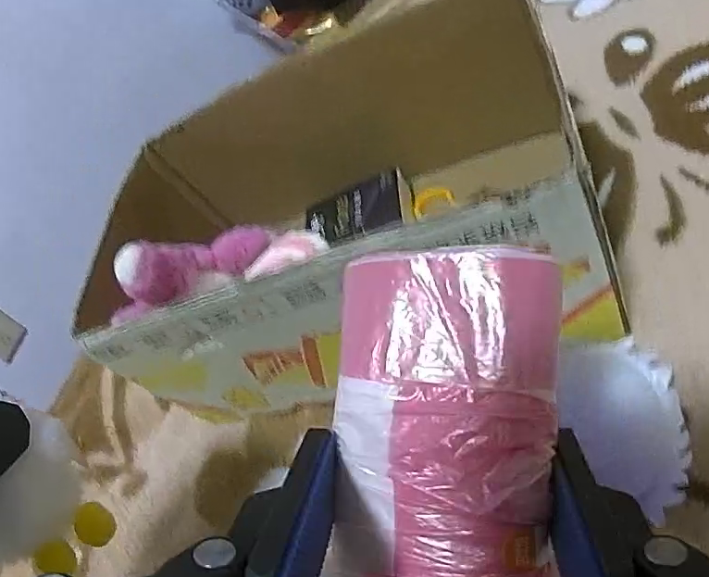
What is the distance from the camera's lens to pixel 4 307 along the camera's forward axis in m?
1.025

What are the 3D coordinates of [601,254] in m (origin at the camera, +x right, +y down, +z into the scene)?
(0.083, -0.012, 0.180)

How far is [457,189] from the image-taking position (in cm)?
32.4

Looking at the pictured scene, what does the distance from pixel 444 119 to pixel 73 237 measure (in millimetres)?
1032

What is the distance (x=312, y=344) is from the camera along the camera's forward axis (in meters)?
0.238

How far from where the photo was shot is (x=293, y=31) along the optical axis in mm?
1166

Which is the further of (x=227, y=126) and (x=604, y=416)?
(x=227, y=126)

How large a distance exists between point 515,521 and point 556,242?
10.4cm

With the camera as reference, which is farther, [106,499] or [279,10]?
[279,10]

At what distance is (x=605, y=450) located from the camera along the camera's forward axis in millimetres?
182

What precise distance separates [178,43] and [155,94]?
0.122 meters

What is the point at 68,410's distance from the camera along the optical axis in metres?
0.439

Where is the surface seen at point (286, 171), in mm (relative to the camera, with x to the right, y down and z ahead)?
(-43, -72, 348)

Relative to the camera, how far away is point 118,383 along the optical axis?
41.9 centimetres

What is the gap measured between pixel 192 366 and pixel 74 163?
3.275ft

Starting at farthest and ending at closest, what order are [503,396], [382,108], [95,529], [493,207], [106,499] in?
1. [106,499]
2. [382,108]
3. [95,529]
4. [493,207]
5. [503,396]

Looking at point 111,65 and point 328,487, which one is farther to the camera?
point 111,65

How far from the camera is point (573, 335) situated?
22.3cm

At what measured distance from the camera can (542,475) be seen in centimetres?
10.0

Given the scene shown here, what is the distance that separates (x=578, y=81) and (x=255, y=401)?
27.2cm

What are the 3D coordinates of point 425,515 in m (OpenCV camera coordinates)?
(0.012, 0.042, 0.099)

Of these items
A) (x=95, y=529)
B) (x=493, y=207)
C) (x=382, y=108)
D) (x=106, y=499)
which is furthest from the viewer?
(x=106, y=499)

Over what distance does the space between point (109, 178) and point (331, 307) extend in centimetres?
108.5
